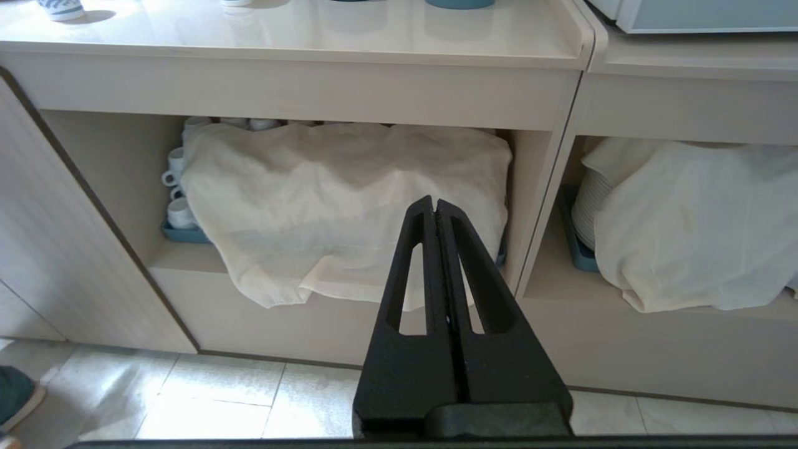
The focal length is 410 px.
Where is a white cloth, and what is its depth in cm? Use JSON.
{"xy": [300, 191], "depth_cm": 84.9}
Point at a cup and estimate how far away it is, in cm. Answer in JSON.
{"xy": [181, 219], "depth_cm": 93.6}
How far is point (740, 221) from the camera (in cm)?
75.0
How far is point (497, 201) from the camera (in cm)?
83.0
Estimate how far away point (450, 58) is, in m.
0.52
